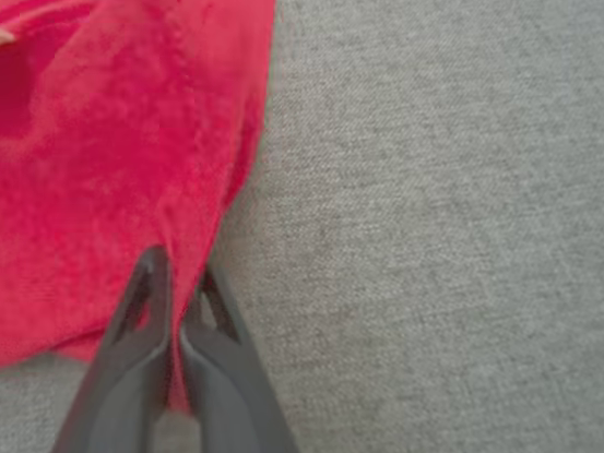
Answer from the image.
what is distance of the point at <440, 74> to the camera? 14.2 cm
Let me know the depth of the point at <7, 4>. 13.8 cm
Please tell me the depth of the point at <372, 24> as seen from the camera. 15.1 cm
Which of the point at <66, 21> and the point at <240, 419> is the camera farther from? the point at <66, 21>
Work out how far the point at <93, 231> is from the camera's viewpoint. 11.1 cm
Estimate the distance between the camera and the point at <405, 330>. 10.9 cm
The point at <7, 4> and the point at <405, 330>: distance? 13.6 cm
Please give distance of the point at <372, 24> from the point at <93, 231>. 9.5 cm
